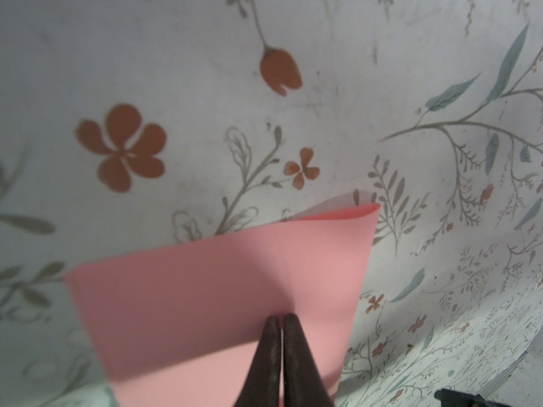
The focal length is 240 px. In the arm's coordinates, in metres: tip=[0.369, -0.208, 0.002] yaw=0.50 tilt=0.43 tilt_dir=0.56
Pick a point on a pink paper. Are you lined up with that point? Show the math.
Pink paper: pixel (176, 306)
Where the gripper would land: (279, 322)
Error right in the picture ≈ -0.034 m
Error up in the picture ≈ 0.027 m
Picture right, in the arm's axes = (cos(yaw), sin(yaw)) = (cos(0.50), sin(0.50)) = (0.878, 0.479)
Picture up, in the arm's axes = (-sin(yaw), cos(yaw)) = (-0.479, 0.878)
Move = error right · picture right + error up · picture up = -0.034 · (0.878, 0.479) + 0.027 · (-0.479, 0.878) = (-0.043, 0.007) m
Target = tip + move = (0.369, -0.208) + (-0.043, 0.007) = (0.326, -0.201) m
Distance to move = √((-0.043)² + 0.007²) = 0.044 m
Lined up (within 0.02 m)? 0.044 ≥ 0.02, so no
